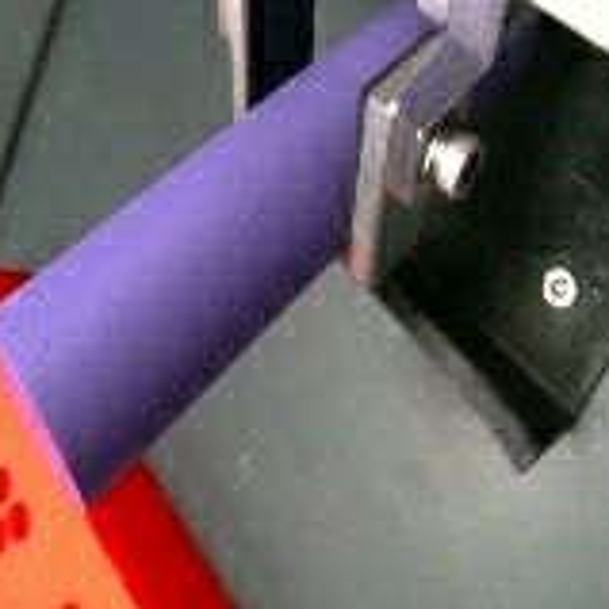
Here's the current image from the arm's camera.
The camera depth at the spot at pixel <342, 67> is 158mm.
The camera depth at the spot at pixel <549, 78> is 212mm.
Of the spot at pixel <415, 227> and the spot at pixel <204, 499>, the lower depth value goes to the spot at pixel <415, 227>.
